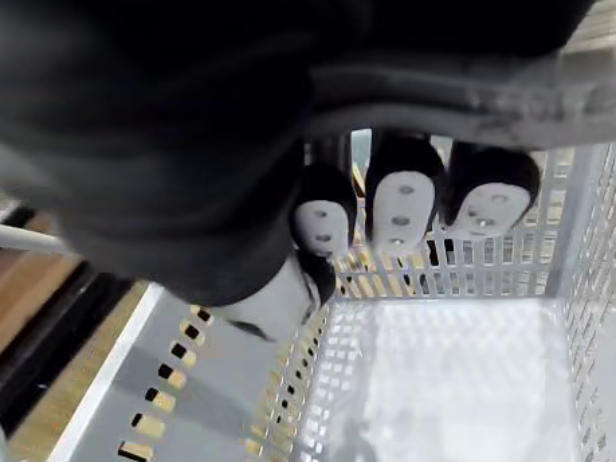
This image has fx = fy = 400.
<question>Pick the nearer of the point at column 536, row 365 and the point at column 466, row 208.</question>
<answer>the point at column 466, row 208</answer>
<question>What's the depth to the point at column 322, row 109?</question>
<answer>6.9 cm</answer>
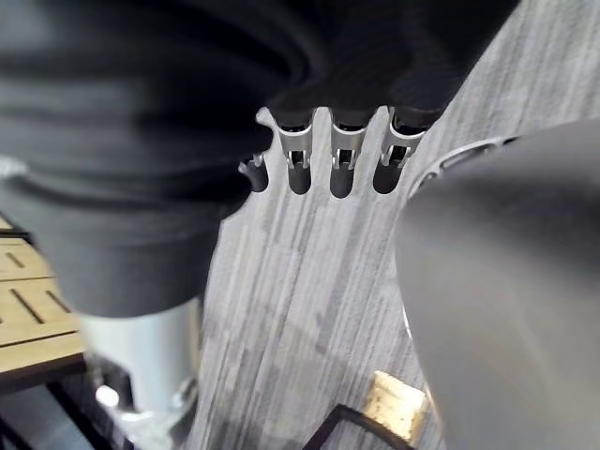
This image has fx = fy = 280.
<question>Pick the nearer of the point at column 367, row 105 and the point at column 97, row 247.</question>
<answer>the point at column 97, row 247</answer>
<question>What's the depth to the point at column 416, row 105?</question>
<answer>9.2 cm</answer>
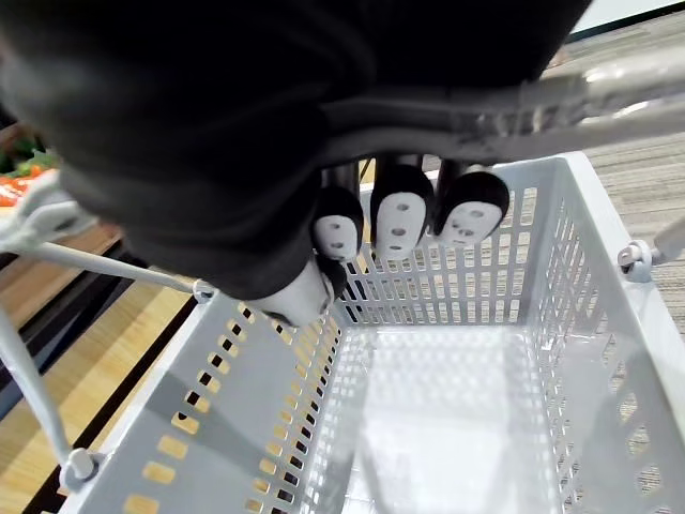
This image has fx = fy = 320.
<question>Pick the nearer of the point at column 50, row 124 and the point at column 292, row 248.</question>
<answer>the point at column 50, row 124</answer>
<question>What's the depth to the point at column 253, row 428?</question>
<answer>25.4 cm</answer>
